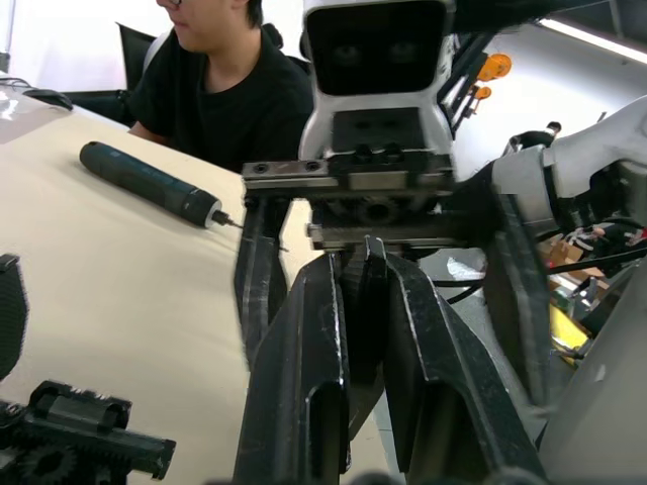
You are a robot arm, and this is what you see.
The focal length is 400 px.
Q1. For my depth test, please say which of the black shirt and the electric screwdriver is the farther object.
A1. black shirt

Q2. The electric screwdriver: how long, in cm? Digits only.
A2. 19.5

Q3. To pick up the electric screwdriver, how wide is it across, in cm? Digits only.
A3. 3.9

